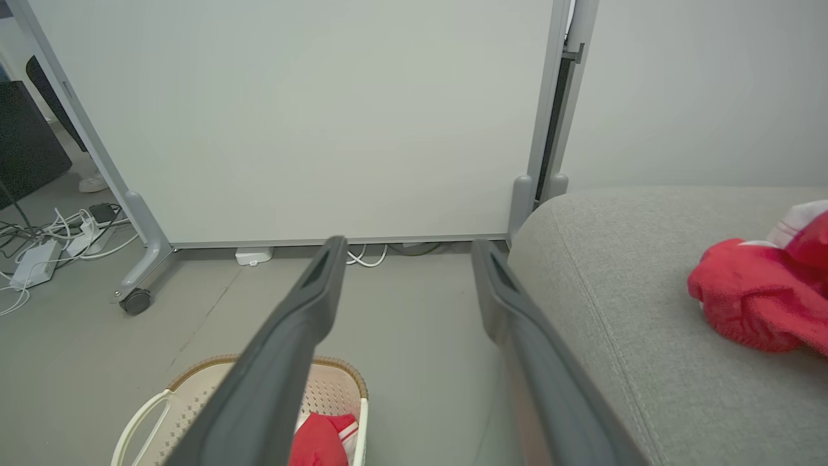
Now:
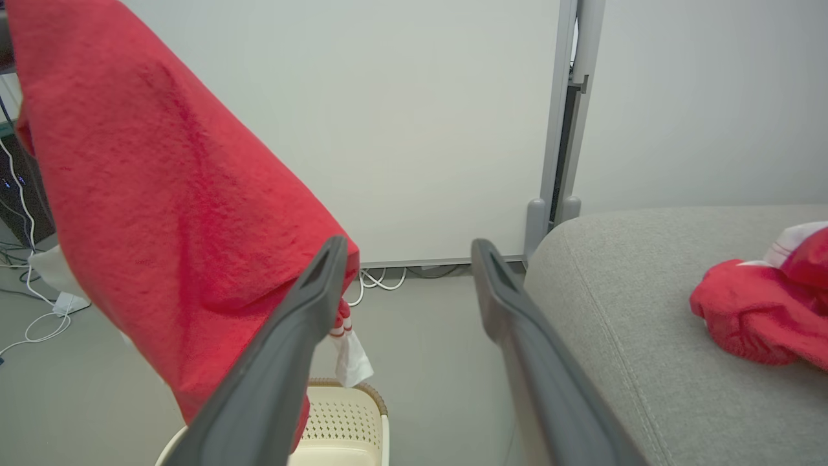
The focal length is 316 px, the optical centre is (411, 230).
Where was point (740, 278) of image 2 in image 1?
[744, 259]
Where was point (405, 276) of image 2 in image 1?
[386, 252]
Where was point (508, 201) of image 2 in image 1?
[494, 177]
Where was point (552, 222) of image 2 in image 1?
[538, 201]
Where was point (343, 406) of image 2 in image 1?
[317, 383]
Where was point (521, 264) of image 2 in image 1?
[505, 243]
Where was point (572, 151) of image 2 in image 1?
[563, 125]
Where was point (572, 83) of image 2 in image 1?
[566, 53]
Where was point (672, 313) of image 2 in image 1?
[665, 295]
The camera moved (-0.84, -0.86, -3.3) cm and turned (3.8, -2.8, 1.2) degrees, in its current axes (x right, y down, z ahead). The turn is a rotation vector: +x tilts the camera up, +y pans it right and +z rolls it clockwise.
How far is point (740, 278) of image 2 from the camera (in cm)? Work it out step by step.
Same point in image 1: (744, 259)
Lens distortion: too large to triangulate
Depth ≈ 23.4 cm
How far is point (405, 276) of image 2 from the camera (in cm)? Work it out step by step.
Same point in image 1: (386, 252)
Lens distortion: small
With the camera's turn undone = (386, 252) rotated by (-3.8, 2.8, -1.2) degrees = (402, 273)
Disparity in x = 402 − 405 = -3 px, too small to triangulate
Depth ≈ 91.3 cm
